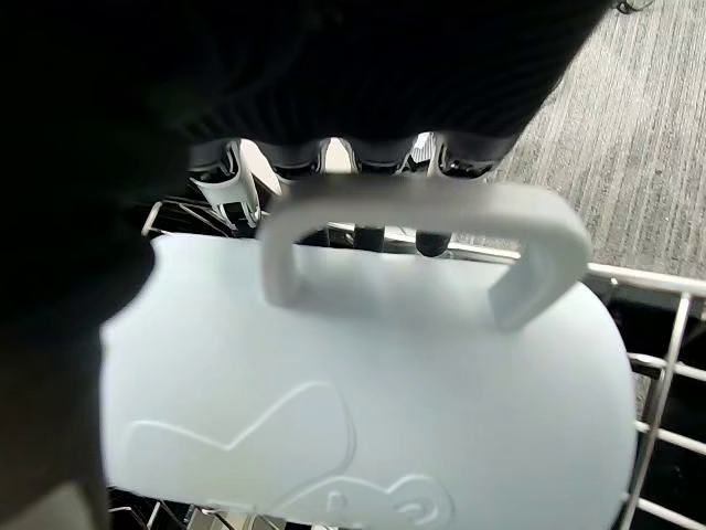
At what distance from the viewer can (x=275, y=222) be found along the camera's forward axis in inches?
2.85

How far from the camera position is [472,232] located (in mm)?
68

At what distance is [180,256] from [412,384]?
0.078 m

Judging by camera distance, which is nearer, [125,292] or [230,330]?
[125,292]

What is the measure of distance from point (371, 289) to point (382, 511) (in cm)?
6.2

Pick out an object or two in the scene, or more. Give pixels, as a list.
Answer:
- handle (419, 215)

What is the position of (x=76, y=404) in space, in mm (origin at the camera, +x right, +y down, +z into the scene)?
(-49, 23, 66)

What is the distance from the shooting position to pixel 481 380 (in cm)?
10.0

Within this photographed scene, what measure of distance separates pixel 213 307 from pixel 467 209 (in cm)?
7.4

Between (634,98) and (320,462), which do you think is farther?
(634,98)

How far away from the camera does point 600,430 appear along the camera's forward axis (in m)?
0.100

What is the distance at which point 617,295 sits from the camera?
15.8 centimetres

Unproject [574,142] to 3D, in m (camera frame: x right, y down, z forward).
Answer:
(0.454, -0.265, 0.669)

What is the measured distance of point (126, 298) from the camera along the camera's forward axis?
6.8 centimetres

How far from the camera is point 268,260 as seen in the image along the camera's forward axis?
3.32 inches

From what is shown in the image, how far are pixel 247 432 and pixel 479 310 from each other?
0.247 ft

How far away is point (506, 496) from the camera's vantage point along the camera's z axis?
99mm

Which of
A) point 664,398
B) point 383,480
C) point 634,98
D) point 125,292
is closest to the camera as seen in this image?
point 125,292
